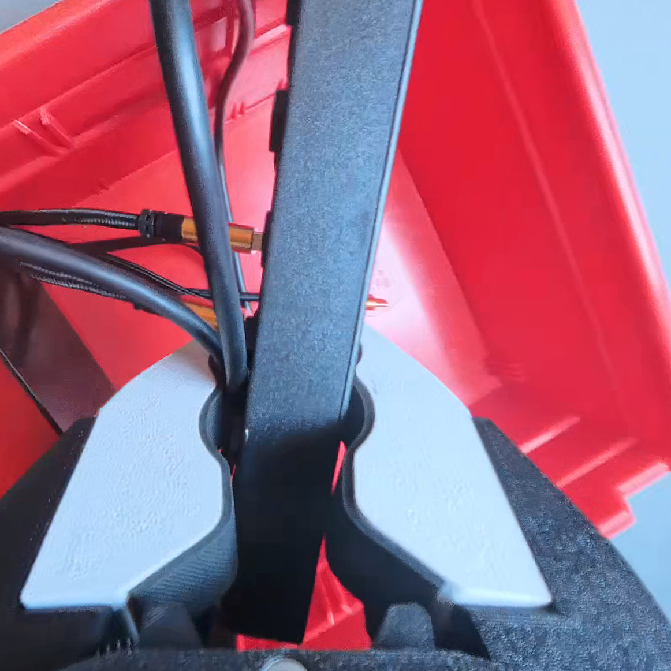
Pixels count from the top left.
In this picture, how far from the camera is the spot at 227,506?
7.2 cm

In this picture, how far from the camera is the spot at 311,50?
8.2 cm

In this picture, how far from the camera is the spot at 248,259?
21.9 cm

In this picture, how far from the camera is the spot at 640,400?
18.5 cm

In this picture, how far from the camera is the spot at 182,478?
7.6 cm

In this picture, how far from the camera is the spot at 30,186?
16.1 cm

